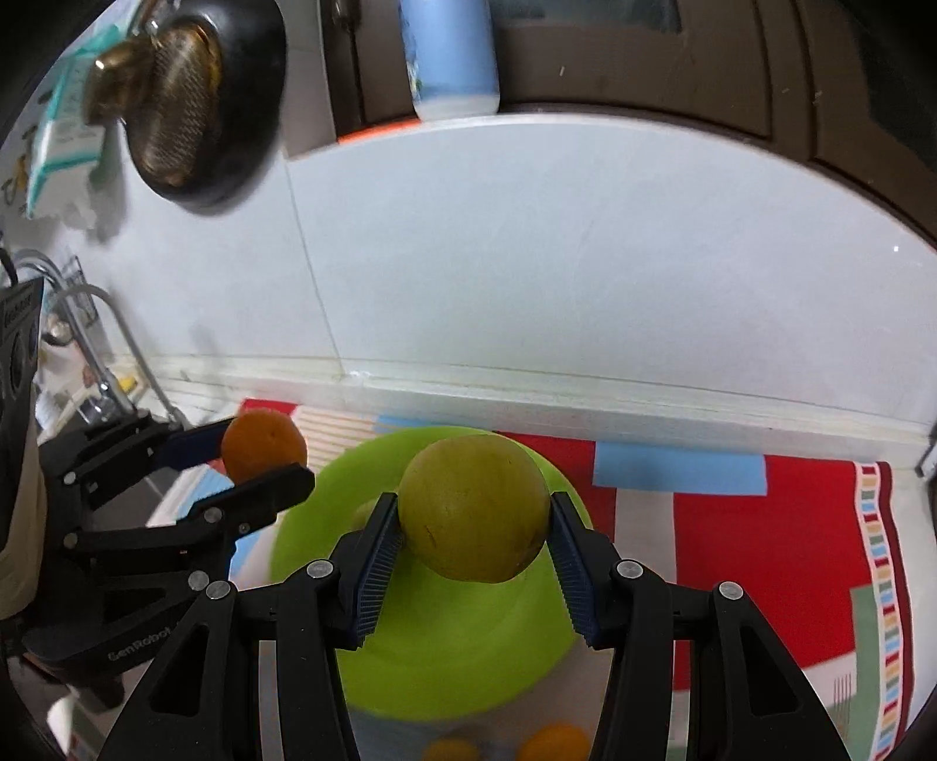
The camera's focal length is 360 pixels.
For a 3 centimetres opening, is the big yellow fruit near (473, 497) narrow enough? No.
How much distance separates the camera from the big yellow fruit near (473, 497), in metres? It's about 0.094 metres away.
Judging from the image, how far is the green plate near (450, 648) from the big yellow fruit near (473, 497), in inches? Around 5.6 inches, point to point.
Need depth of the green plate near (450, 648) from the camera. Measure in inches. Approximately 6.9 inches.
